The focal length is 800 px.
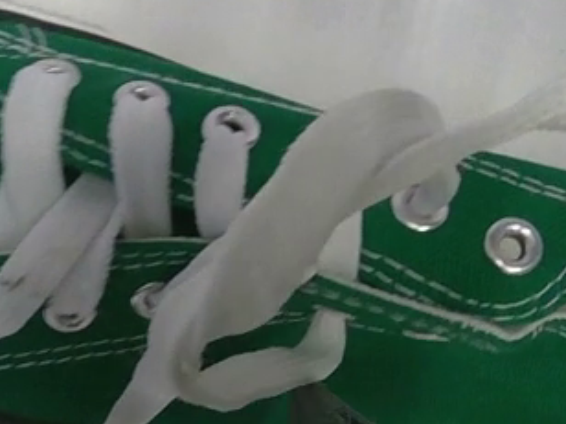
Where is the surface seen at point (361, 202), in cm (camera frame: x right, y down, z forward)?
(0.9, -0.1, 10.4)

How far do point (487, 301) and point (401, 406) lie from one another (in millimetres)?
30

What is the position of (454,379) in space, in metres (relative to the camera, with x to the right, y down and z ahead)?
(0.034, 0.034, 0.164)

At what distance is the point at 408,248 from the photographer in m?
0.147

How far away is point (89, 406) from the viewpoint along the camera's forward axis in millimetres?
156

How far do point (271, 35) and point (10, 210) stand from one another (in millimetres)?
86

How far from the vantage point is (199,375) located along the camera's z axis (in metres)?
0.141

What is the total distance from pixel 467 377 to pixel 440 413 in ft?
0.034

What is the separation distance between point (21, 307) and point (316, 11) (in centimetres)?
10.9

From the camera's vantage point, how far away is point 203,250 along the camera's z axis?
0.473 ft

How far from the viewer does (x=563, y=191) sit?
15.2 centimetres

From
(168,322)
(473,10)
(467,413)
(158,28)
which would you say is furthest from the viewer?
(473,10)

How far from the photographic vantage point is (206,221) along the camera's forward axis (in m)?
0.148

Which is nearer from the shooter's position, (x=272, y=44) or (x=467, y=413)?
(x=467, y=413)

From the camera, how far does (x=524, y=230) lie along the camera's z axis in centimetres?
15.0

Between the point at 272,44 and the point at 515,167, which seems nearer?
the point at 515,167

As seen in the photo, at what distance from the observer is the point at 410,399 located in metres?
0.164

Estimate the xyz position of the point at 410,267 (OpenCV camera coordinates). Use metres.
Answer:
(0.022, 0.010, 0.147)

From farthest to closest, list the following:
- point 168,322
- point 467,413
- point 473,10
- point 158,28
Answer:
point 473,10 > point 158,28 > point 467,413 > point 168,322

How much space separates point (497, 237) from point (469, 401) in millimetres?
39

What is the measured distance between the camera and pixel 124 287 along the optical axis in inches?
5.83

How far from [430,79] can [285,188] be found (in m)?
0.123

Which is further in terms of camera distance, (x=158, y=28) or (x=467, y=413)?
(x=158, y=28)
